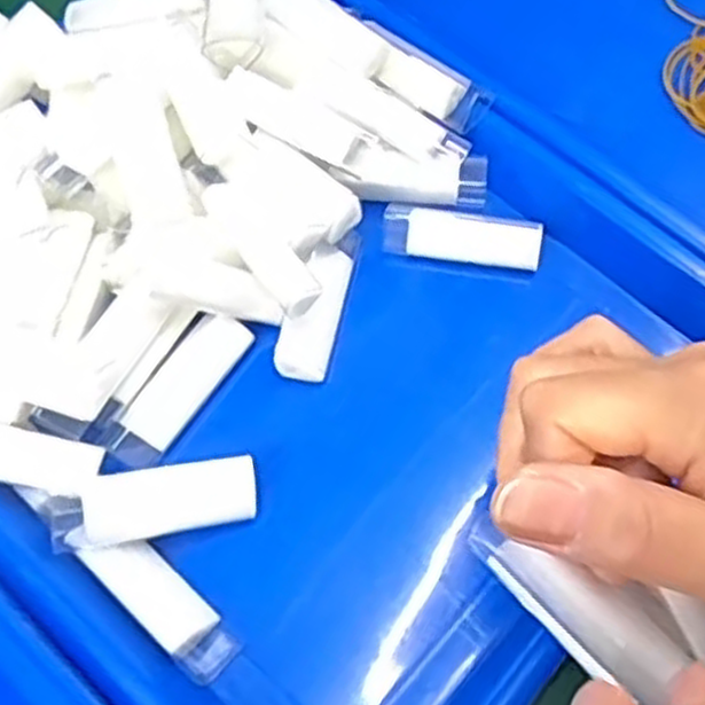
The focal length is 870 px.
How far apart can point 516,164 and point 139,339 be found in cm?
16.5

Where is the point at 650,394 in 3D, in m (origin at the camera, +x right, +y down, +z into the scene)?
(0.068, 0.010, 0.191)

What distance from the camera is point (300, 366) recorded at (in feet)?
1.10

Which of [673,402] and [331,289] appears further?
[331,289]

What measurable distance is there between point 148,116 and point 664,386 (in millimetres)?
240

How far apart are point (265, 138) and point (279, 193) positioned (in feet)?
0.09

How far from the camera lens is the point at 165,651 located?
29.6 centimetres

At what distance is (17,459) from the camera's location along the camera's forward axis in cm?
31.4

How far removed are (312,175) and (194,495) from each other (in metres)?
0.13

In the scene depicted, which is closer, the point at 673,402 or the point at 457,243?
the point at 673,402

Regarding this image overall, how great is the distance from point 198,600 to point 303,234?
135 millimetres

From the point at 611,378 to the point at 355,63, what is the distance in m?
0.21

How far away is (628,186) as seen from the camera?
33.5 centimetres

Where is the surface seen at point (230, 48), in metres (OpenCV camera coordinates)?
(-0.045, -0.117, 0.337)

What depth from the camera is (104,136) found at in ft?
1.16

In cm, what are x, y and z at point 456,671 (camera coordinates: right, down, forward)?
(3.7, 10.7, 29.7)

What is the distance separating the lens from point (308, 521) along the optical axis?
1.060 feet

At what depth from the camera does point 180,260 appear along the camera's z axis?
0.34 metres

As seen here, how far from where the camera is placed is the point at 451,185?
0.36 m

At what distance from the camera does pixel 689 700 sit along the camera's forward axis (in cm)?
17.0
